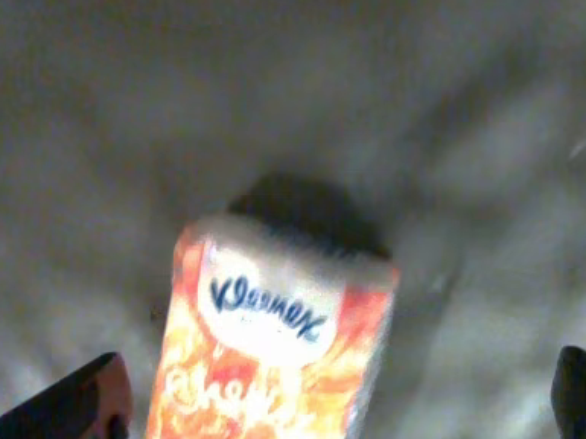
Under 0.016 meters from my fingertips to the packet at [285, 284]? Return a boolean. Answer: False
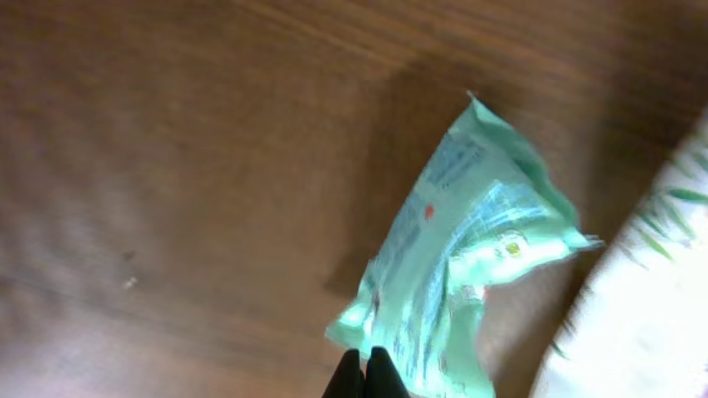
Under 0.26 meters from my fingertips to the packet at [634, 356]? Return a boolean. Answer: True
